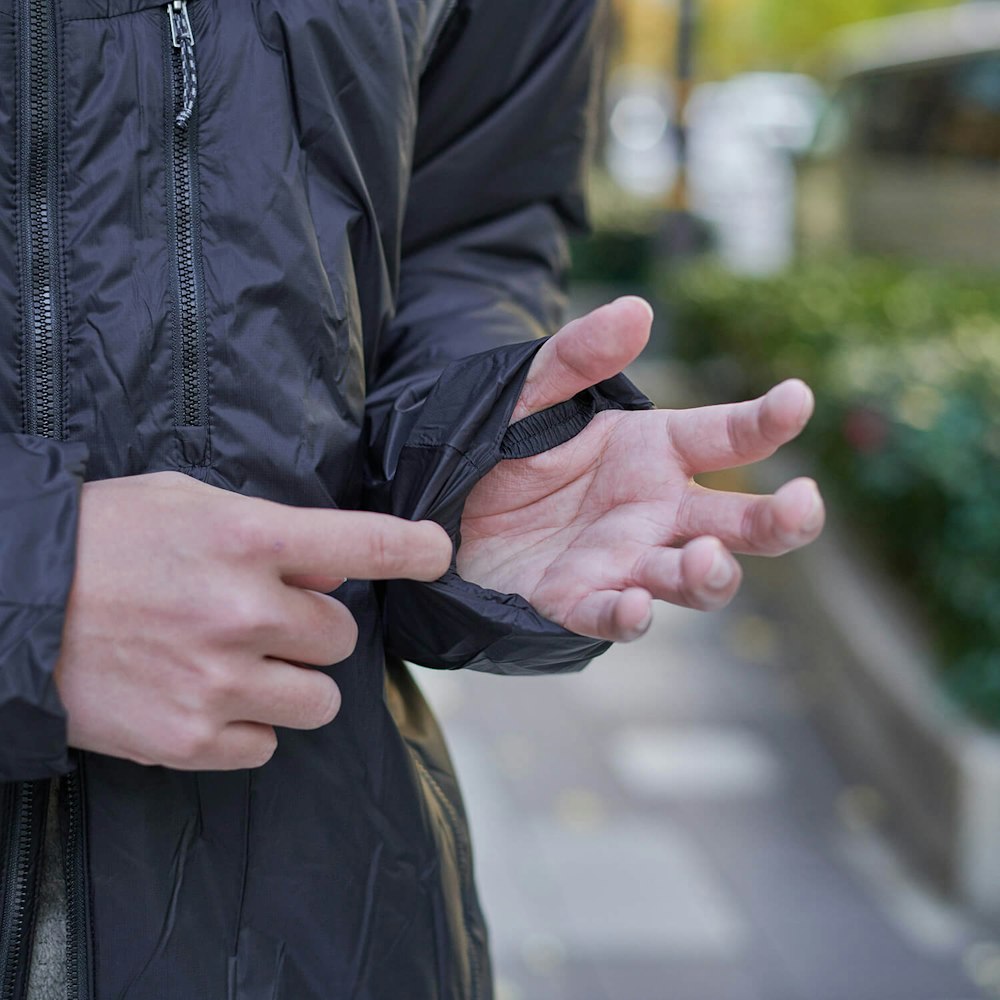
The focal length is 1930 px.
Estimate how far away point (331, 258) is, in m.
1.273
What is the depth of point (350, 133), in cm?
129.6
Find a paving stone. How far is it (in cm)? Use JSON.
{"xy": [695, 762], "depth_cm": 338.1}
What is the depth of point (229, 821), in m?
1.251
